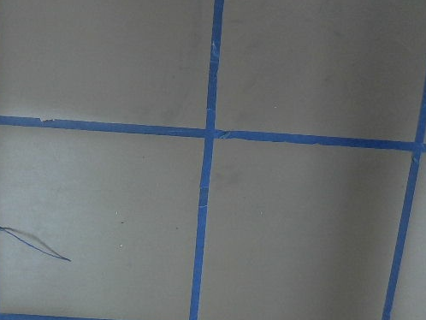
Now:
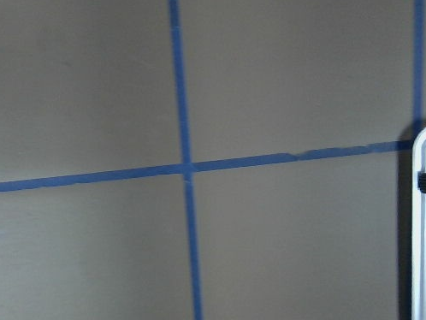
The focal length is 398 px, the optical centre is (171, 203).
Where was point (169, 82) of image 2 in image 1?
[422, 66]
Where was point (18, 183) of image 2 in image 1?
[264, 134]
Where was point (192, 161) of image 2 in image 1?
[424, 141]
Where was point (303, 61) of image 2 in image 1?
out of view
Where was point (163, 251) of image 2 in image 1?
[377, 219]
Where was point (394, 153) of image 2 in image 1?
out of view
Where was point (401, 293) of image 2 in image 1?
out of view
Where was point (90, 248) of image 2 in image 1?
[312, 205]
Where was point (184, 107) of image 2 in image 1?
out of view
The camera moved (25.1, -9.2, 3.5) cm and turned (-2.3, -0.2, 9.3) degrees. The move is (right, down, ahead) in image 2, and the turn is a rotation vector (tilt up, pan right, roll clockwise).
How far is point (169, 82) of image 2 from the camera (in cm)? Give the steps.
In image 1: (422, 66)
Lens distortion: small
With the camera's turn undone = (422, 66) rotated by (2.3, 0.2, -9.3) degrees = (401, 8)
Shift in x = 401 - 169 = 232 px
Pixels from centre = 401 - 171 = 230 px
Depth = (focal length * move right - pixels from centre * move ahead) / shift = (398 * 25.1 - 230 * 3.5) / 232 = (9989.8 - 805) / 232 = 9184.8 / 232 = 39.6 cm
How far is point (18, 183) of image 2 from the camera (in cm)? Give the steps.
In image 1: (264, 134)
Lens distortion: small
With the camera's turn undone = (264, 134) rotated by (2.3, 0.2, -9.3) degrees = (252, 103)
Shift in x = 252 - 18 = 234 px
Pixels from centre = 252 - 171 = 81 px
Depth = (focal length * move right - pixels from centre * move ahead) / shift = (398 * 25.1 - 81 * 3.5) / 234 = (9989.8 - 283.5) / 234 = 9706.3 / 234 = 41.5 cm
